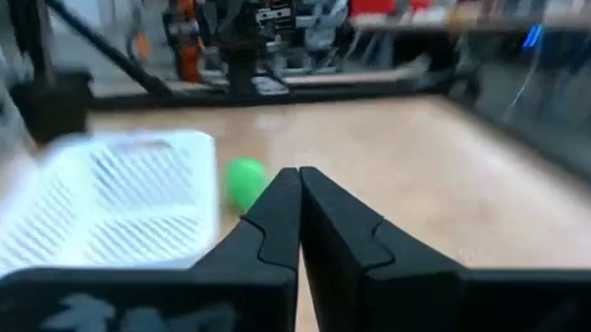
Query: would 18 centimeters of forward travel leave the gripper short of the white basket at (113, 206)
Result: Yes.
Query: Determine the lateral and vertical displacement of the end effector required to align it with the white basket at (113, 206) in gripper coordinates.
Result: Left: 15.0 centimeters, then down: 16.6 centimeters.
